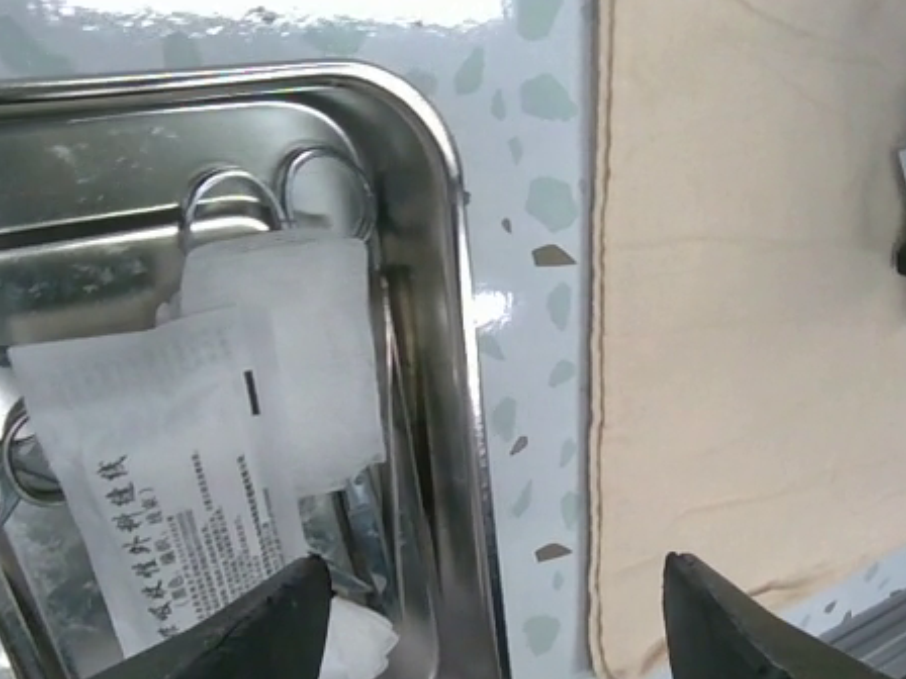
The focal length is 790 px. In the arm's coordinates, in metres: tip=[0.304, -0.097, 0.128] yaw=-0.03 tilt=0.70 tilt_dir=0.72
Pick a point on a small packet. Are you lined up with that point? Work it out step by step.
Small packet: at (156, 425)
Where the gripper would land if lowered vertically: (332, 410)
Error right in the picture ~ -0.046 m
Error up in the picture ~ 0.006 m
Picture right, in the arm's axes = (cos(yaw), sin(yaw)) = (cos(-0.03), sin(-0.03)) = (1.000, -0.030)
Picture up, in the arm's axes = (-sin(yaw), cos(yaw)) = (0.030, 1.000)
Move = error right * picture right + error up * picture up = -0.046 * (1.000, -0.030) + 0.006 * (0.030, 1.000) = (-0.046, 0.007) m
Target = tip + move = (0.304, -0.097) + (-0.046, 0.007) = (0.258, -0.090) m
Length of the move = sqrt((-0.046)**2 + 0.007**2) = 0.047 m
Lined up (within 0.02 m)? 0.047 >= 0.02, so no
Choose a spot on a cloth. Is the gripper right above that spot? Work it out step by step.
Cloth: at (785, 431)
Where the gripper would land if lowered vertically: (332, 410)
Error right in the picture ~ 0.219 m
Error up in the picture ~ -0.059 m
Picture right, in the arm's axes = (cos(yaw), sin(yaw)) = (cos(-0.03), sin(-0.03)) = (1.000, -0.030)
Picture up, in the arm's axes = (-sin(yaw), cos(yaw)) = (0.030, 1.000)
Move = error right * picture right + error up * picture up = 0.219 * (1.000, -0.030) + (-0.059) * (0.030, 1.000) = (0.217, -0.066) m
Target = tip + move = (0.304, -0.097) + (0.217, -0.066) = (0.521, -0.163) m
Length of the move = sqrt(0.217**2 + (-0.066)**2) = 0.227 m
Lined up (within 0.02 m)? 0.227 >= 0.02, so no
